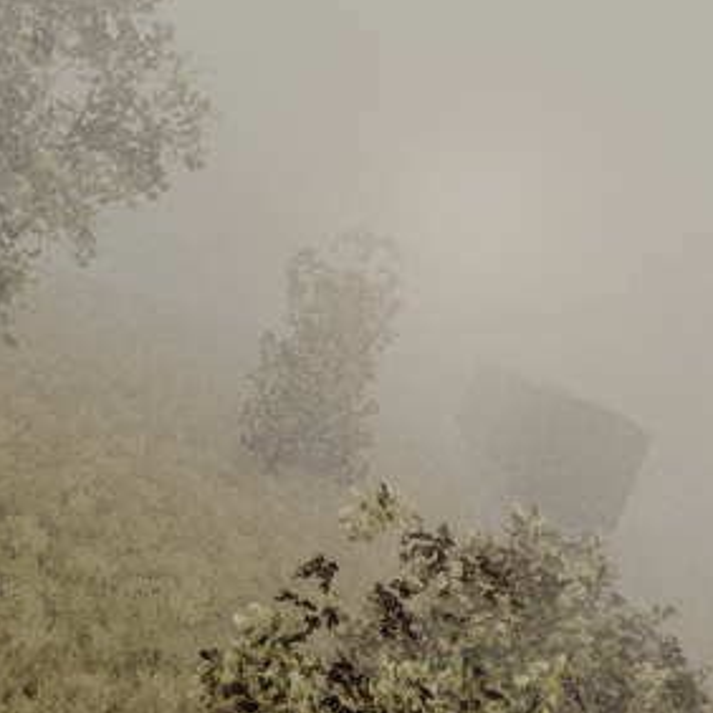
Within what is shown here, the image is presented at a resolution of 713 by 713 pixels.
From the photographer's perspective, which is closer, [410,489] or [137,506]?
[137,506]

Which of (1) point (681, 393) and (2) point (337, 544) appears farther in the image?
(1) point (681, 393)

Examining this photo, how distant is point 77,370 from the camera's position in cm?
2514

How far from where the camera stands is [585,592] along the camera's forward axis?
1107 cm

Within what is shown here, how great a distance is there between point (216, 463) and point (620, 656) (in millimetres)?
12073

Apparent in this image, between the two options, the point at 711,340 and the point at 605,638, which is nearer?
the point at 605,638

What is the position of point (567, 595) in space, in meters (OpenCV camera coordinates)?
(2.42, 2.79, 10.98)

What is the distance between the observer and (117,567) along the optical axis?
12330mm

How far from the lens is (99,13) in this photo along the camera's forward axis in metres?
13.1

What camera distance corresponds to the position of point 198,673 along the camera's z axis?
5196mm

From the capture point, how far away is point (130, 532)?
14.4 m

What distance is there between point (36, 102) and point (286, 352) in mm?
10758

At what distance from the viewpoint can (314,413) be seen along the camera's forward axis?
24.9 metres

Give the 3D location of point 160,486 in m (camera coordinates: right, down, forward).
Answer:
(-4.29, 2.74, 17.51)

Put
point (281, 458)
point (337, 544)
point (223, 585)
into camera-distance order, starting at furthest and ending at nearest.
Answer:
point (281, 458) → point (337, 544) → point (223, 585)

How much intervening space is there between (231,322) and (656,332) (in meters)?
31.8

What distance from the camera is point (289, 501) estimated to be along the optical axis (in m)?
20.9

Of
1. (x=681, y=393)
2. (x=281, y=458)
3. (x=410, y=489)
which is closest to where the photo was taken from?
(x=281, y=458)

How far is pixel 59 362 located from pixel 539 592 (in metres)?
16.1
